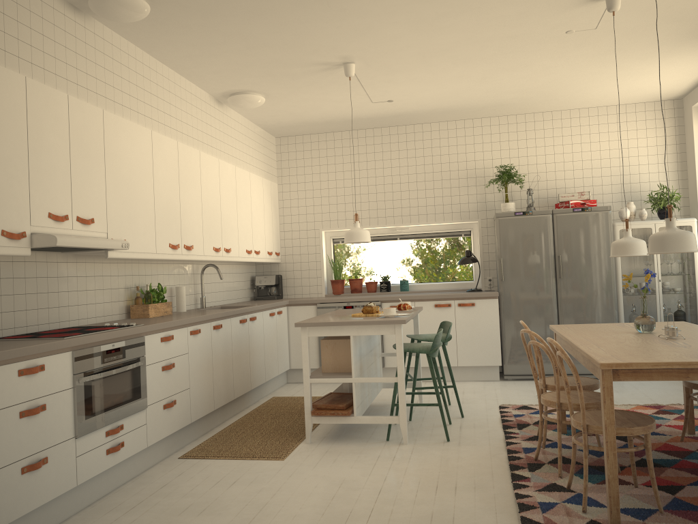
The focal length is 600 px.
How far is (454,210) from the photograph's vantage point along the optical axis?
694cm

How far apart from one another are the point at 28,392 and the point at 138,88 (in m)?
2.39

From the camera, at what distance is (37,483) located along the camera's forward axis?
2.84 meters

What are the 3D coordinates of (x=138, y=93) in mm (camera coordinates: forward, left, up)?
(4334, 1513, 1173)

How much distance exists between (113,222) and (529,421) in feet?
10.8

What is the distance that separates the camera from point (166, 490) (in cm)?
349

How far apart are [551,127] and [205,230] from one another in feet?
13.1

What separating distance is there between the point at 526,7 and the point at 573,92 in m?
2.31

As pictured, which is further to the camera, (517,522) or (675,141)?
(675,141)

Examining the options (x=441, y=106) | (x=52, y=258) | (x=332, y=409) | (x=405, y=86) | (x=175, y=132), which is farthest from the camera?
(x=441, y=106)

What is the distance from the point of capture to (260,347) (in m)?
5.86

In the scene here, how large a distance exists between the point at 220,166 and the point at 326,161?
1.85m

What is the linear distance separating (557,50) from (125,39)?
3286 mm

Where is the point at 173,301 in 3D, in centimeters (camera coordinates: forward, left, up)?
(535, 155, -39)

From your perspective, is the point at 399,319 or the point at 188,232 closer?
the point at 399,319

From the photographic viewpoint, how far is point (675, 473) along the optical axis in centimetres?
334

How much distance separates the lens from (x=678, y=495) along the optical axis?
9.90 feet

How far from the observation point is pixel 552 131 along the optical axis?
6.74 meters

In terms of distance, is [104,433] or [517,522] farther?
[104,433]

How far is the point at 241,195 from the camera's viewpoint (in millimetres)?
6180

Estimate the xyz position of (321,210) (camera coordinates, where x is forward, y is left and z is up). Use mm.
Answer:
(7260, 332, 565)

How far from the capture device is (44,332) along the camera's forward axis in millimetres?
3522

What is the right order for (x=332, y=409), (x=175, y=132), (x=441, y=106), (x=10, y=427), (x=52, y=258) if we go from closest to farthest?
(x=10, y=427), (x=52, y=258), (x=332, y=409), (x=175, y=132), (x=441, y=106)
